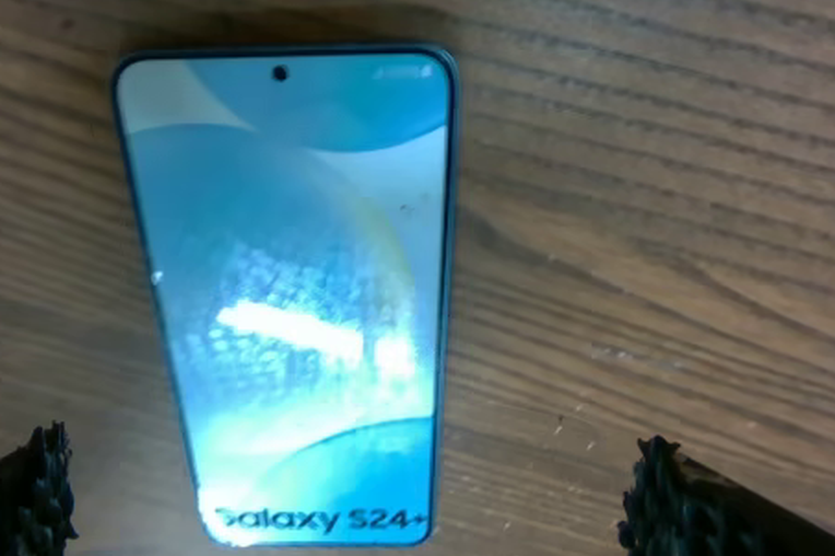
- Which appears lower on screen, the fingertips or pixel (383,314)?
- the fingertips
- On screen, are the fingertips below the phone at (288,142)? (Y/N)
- Y
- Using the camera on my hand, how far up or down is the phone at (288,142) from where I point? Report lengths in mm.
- 38 millimetres up
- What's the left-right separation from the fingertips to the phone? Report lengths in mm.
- 14 millimetres left
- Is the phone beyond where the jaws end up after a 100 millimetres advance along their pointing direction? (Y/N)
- N
